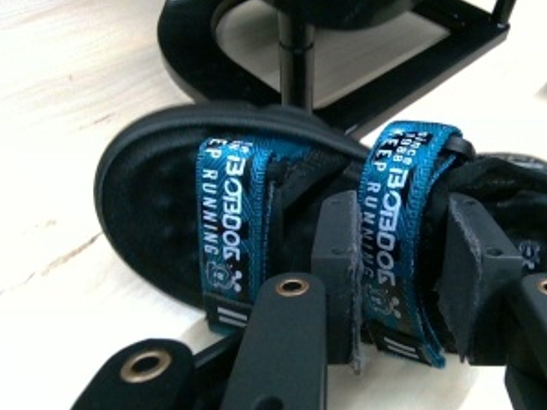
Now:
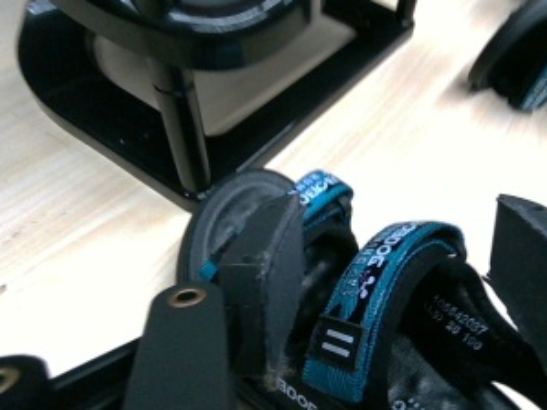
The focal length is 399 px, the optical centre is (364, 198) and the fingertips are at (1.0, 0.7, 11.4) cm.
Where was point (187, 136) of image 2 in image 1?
[300, 94]
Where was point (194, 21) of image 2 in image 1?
out of view
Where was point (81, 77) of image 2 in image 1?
[206, 52]
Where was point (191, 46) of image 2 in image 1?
[320, 2]
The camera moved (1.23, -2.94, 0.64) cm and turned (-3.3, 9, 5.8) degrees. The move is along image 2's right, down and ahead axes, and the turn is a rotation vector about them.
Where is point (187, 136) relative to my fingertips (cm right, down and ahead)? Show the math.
Same point in image 1: (300, 94)
Lens distortion: small
Corrected for the turn = (300, 94) rotated by (3.3, -9, -5.8) degrees = (220, 75)
Disparity in y = 75 - 136 = -61 px
Pixels from centre = 75 - 198 = -123 px
Depth = (focal length * move down - pixels from centre * move ahead) / disparity = (399 * (-2.94) - (-123) * 0.64) / (-61) = (-1173.06 - (-78.72)) / (-61) = -1094.34 / (-61) = 17.9 cm
Right of the camera = (x - centre x) * depth / focal length = (187 - 364) * 17.9 / 399 = -7.9 cm
Down from the camera = (y - centre y) * depth / focal length = (136 - 198) * 17.9 / 399 = -2.8 cm
From the fingertips = (right, down, depth) - fingertips = (-7.9, -2.8, 17.9) - (1.0, 0.7, 11.4) = (-8.9, -3.5, 6.5) cm
If I closed now, would that point be between the fingertips? no
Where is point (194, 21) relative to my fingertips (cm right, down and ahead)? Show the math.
Same point in image 1: out of view, so can't triangulate
Depth ≈ 14.2 cm
Right of the camera = (x - centre x) * depth / focal length = (194 - 364) * 14.2 / 399 = -6.1 cm
Down from the camera = (y - centre y) * depth / focal length = (21 - 198) * 14.2 / 399 = -6.3 cm
From the fingertips = (right, down, depth) - fingertips = (-6.1, -6.3, 14.2) - (1.0, 0.7, 11.4) = (-7.1, -7.0, 2.8) cm
If I closed now, would that point be between the fingertips? no
